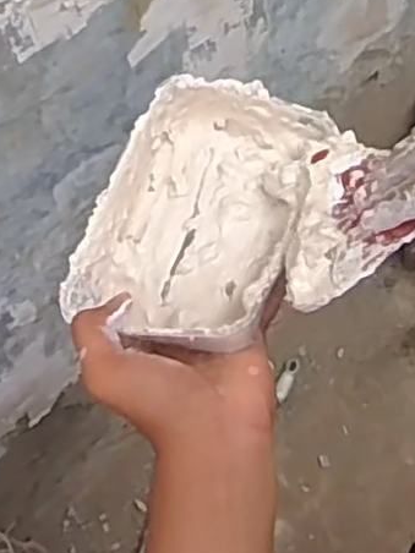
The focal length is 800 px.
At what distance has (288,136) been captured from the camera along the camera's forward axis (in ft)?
1.672

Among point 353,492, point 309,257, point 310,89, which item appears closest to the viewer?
point 309,257

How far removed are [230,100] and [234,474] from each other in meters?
0.228

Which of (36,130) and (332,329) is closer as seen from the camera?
(36,130)

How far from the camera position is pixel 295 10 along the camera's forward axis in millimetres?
856

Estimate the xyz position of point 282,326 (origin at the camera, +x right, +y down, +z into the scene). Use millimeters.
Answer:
(151, 100, 1610)

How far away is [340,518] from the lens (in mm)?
1498

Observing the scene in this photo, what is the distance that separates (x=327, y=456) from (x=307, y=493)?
0.079m

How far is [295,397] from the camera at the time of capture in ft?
5.182

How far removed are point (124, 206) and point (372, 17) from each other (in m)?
0.652

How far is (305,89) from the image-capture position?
0.988 m

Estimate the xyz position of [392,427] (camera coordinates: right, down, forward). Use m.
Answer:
(0.363, 0.297, 1.563)

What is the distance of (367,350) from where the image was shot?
1624 millimetres

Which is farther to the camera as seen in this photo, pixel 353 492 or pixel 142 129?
pixel 353 492

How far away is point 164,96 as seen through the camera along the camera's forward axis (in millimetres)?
493

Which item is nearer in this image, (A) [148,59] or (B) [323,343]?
(A) [148,59]

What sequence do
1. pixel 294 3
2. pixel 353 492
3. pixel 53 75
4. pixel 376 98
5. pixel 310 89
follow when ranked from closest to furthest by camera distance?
pixel 53 75
pixel 294 3
pixel 310 89
pixel 376 98
pixel 353 492

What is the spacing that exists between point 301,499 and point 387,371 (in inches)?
12.22

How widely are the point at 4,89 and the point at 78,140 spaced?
12.4 cm

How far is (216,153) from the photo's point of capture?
20.12 inches

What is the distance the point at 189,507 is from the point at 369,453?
47.60 inches

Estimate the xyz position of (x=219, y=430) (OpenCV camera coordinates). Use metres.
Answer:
(0.006, 0.079, 0.411)

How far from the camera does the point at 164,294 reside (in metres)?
0.479
